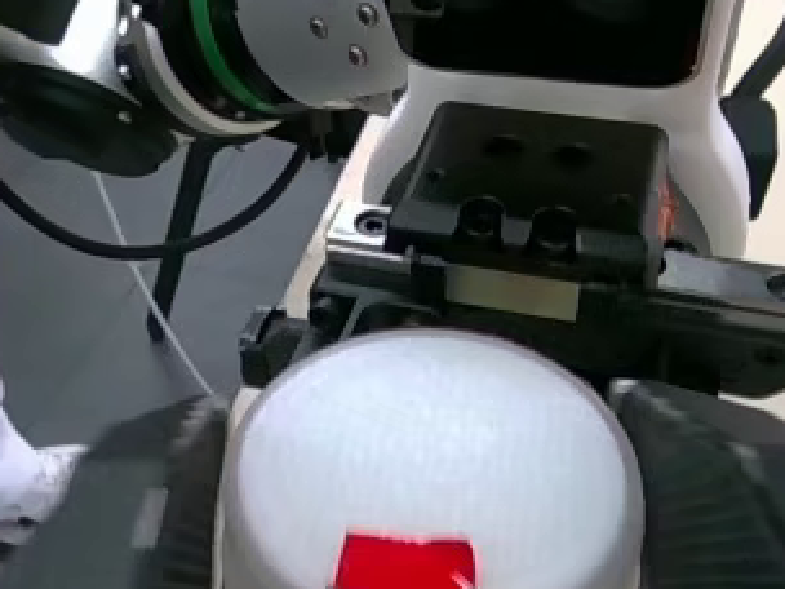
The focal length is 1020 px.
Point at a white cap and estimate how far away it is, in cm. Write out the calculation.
Position in the image: (406, 455)
Edges: (225, 548), (639, 548)
Span in the image = 639 − 225 = 414 px
Physical span ≈ 3.6 cm
Distance = focal length × physical span / span in the image = 1020 × 3.6 / 414 = 8.9 cm
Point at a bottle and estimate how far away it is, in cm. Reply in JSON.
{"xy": [435, 502], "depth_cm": 8.7}
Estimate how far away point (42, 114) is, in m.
0.318
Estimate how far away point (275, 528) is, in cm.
8.6
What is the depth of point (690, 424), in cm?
8.6
